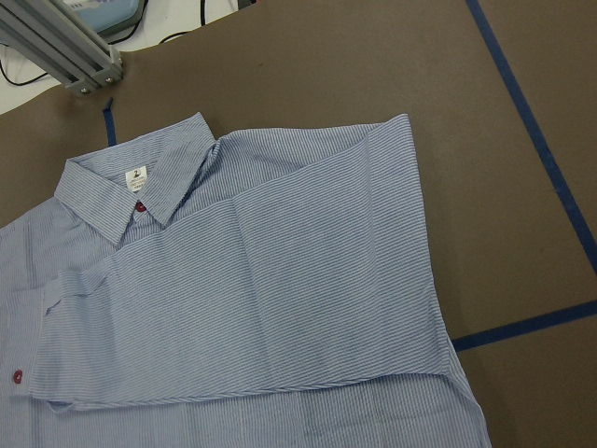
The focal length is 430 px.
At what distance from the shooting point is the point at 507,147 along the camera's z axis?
14.57 inches

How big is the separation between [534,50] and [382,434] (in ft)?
1.162

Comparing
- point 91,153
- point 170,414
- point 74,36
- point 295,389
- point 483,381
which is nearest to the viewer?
point 483,381

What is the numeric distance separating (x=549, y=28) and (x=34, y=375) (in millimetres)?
590

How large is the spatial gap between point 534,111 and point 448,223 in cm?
12.4

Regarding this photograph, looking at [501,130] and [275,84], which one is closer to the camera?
[501,130]

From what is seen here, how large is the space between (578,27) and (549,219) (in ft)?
0.592

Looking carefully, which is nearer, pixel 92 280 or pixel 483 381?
pixel 483 381

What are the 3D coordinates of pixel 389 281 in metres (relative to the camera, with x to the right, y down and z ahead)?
(0.073, 0.048, 0.353)

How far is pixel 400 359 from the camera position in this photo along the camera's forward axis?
0.337m

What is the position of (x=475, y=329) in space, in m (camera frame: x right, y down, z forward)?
(0.138, 0.085, 0.340)

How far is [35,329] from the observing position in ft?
1.452

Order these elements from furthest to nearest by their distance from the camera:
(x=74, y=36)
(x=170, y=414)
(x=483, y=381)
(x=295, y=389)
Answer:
(x=74, y=36) → (x=170, y=414) → (x=295, y=389) → (x=483, y=381)

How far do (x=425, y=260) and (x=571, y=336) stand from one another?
118 mm

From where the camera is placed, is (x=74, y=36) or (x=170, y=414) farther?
(x=74, y=36)

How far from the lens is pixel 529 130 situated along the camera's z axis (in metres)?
0.369

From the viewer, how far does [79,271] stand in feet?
1.470

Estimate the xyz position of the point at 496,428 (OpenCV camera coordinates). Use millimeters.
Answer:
(146, 153, 319)

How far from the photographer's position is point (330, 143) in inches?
16.33

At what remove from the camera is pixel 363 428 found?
34.0 centimetres

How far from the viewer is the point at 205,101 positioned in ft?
1.520

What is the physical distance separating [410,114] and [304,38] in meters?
0.144

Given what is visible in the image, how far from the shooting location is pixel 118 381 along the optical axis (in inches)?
15.87
